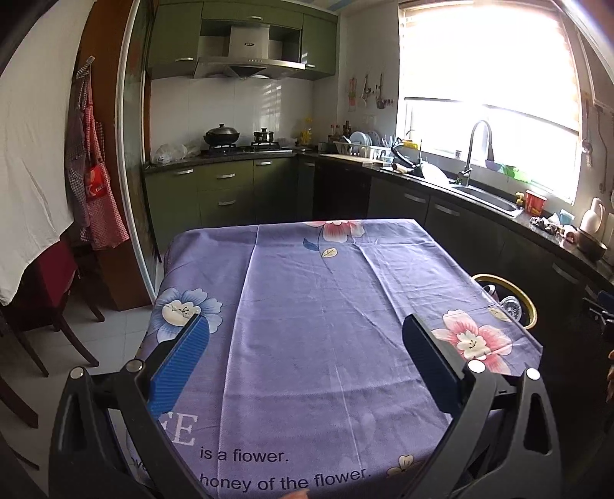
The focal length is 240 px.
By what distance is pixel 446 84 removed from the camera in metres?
1.14

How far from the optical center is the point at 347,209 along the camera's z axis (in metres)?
1.52

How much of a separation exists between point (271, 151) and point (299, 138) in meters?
0.66

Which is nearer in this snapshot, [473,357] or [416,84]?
[473,357]

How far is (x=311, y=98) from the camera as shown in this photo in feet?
7.30

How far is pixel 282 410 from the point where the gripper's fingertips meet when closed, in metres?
0.16

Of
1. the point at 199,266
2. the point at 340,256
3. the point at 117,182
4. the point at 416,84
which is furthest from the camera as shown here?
the point at 416,84

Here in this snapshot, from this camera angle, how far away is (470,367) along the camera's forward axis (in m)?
0.06

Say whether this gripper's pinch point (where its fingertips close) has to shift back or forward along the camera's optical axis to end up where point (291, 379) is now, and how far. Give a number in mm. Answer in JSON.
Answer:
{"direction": "forward", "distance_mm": 117}

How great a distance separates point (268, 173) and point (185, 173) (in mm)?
686

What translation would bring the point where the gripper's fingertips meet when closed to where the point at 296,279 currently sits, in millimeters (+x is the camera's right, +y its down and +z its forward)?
(-16, 15, 297)

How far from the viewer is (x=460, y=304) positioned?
0.36 meters

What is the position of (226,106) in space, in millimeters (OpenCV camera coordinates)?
(-753, -1387, 1855)

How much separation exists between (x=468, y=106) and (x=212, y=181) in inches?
77.90

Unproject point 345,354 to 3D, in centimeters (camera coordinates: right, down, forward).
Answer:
(5.3, 13.3, 28.3)

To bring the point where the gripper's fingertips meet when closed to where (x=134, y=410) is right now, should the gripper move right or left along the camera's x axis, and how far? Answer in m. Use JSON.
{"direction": "left", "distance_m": 0.050}

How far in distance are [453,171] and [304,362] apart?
5.152 ft

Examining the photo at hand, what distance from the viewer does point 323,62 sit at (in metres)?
1.75

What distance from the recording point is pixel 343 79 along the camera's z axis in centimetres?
185.1

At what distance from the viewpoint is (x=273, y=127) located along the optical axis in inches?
85.66

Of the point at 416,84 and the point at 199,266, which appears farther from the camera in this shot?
the point at 416,84

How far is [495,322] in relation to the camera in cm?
31.3

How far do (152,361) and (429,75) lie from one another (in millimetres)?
2038

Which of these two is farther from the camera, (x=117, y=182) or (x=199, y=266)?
(x=117, y=182)

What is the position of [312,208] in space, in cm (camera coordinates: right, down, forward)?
(6.3, -35.1, 190.7)

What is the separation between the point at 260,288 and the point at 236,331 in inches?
4.11

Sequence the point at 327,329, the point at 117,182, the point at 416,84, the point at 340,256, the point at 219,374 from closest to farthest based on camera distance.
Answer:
the point at 219,374, the point at 327,329, the point at 340,256, the point at 117,182, the point at 416,84
